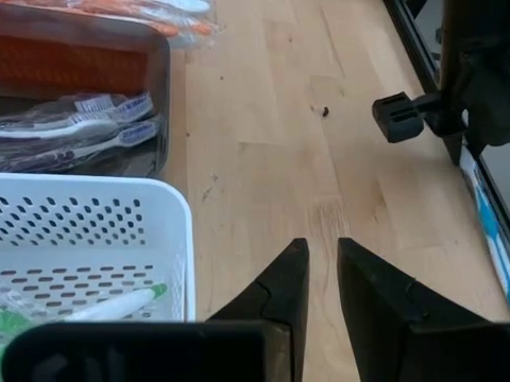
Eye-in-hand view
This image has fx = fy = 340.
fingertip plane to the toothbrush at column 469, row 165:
10.2 inches
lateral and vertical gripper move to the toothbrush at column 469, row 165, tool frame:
Right 7.3 inches and down 1.8 inches
